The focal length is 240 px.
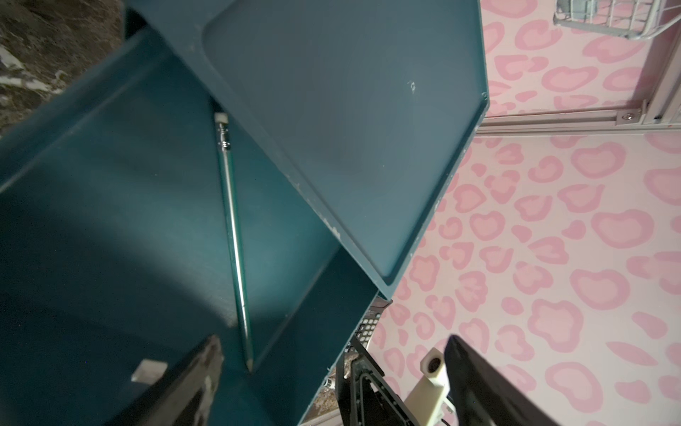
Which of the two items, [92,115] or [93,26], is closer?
[92,115]

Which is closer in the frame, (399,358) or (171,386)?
(171,386)

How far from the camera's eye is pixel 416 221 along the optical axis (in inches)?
7.33

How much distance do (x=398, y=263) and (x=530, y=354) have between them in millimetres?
513

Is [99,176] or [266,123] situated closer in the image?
[266,123]

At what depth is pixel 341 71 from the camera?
4.26 inches

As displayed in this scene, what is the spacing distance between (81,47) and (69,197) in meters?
0.18

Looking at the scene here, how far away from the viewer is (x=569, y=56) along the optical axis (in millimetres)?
389

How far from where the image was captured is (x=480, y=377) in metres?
0.08

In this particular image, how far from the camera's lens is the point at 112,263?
0.12m

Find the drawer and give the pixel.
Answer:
[128, 220]

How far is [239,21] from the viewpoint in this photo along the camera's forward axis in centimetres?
7.7

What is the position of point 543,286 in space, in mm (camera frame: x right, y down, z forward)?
(429, 139, 486)

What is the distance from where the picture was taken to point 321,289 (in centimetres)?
20.6

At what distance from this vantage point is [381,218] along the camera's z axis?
15.2 centimetres

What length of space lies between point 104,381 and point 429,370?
292mm

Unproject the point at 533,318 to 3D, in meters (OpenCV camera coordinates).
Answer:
(0.409, 0.200, 0.485)

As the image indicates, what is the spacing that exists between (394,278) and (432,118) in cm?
11.1
